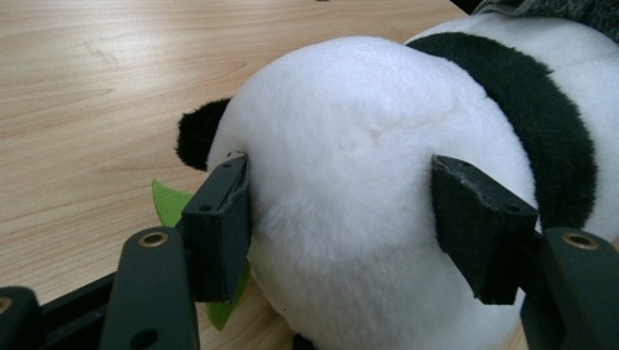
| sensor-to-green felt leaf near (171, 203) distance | 5.7 inches |
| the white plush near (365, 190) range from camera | 3.9 inches |
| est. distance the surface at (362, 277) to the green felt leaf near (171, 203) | 3.7 inches |
